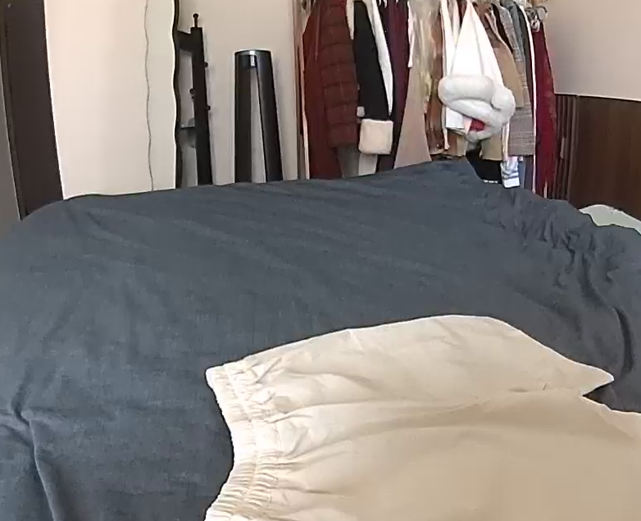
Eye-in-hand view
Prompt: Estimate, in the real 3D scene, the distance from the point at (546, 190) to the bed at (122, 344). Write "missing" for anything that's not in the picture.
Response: 181.2 centimetres.

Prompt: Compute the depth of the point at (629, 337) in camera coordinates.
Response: 63.5 centimetres.

